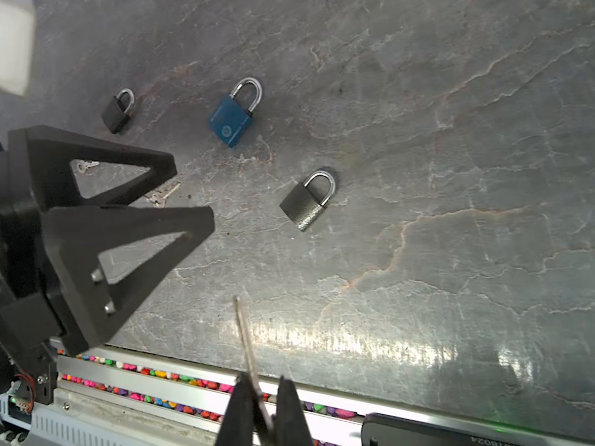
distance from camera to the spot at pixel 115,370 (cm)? 40.0 centimetres.
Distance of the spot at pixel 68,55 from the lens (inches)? 16.4 inches.
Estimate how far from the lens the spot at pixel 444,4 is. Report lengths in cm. 26.7 centimetres.
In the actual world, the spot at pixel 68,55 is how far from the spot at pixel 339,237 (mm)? 427 millimetres.
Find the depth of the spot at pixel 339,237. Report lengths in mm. 300 millimetres.
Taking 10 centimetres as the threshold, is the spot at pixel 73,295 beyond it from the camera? Yes.
